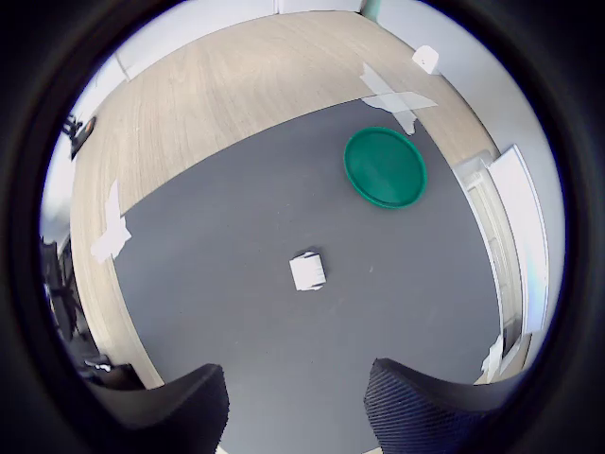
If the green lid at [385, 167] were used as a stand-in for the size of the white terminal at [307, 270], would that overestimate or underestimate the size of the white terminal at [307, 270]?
overestimate
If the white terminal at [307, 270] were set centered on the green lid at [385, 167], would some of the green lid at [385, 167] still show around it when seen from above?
yes
